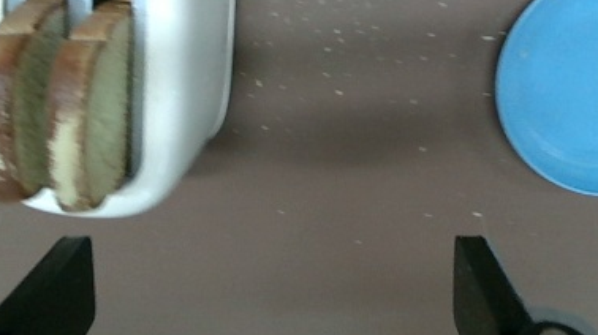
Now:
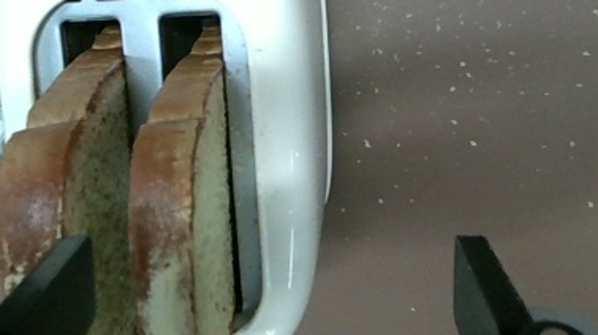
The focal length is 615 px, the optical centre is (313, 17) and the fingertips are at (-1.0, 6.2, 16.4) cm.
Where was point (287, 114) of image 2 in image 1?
[171, 49]
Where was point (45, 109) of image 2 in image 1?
[7, 24]
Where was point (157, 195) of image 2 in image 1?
[66, 81]
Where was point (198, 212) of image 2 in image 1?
[94, 97]
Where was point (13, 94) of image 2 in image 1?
out of view
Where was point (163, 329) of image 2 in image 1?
[63, 160]
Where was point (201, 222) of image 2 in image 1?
[97, 104]
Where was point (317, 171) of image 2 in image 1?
[193, 92]
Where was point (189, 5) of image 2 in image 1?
out of view
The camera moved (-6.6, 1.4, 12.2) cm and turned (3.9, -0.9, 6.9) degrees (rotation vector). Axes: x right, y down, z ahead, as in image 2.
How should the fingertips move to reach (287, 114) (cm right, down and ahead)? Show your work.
Same point in image 1: (171, 49)
Lens distortion: small
Corrected for the turn = (171, 49) rotated by (-3.9, 0.9, -6.9) degrees = (188, 107)
Disparity in x = 188 - 287 = -99 px
Pixels from centre = 188 - 313 = -125 px
Depth = (focal length · move right - pixels from centre · move ahead) / disparity = (615 · (-6.6) - (-125) · 12.2) / (-99) = (-4059 - (-1525)) / (-99) = -2534 / (-99) = 25.6 cm
Right of the camera = (x - centre x) · depth / focal length = (287 - 313) · 25.6 / 615 = -1.1 cm
Down from the camera = (y - centre y) · depth / focal length = (114 - 17) · 25.6 / 615 = 4.0 cm
From the fingertips = (right, down, depth) - fingertips = (-1.1, 4.0, 25.6) - (-1.0, 6.2, 16.4) = (-0.1, -2.2, 9.2) cm
If I closed now, would that point be between the fingertips? no
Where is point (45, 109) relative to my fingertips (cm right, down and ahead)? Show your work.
Same point in image 1: (7, 24)
Lens distortion: small, but the point shifts too little to triangulate reliably
Estimated depth ≈ 20.4 cm
Right of the camera = (x - centre x) · depth / focal length = (45 - 313) · 20.4 / 615 = -8.9 cm
Down from the camera = (y - centre y) · depth / focal length = (109 - 17) · 20.4 / 615 = 3.1 cm
From the fingertips = (right, down, depth) - fingertips = (-8.9, 3.1, 20.4) - (-1.0, 6.2, 16.4) = (-7.9, -3.1, 4.0) cm
If I closed now, would that point be between the fingertips? no
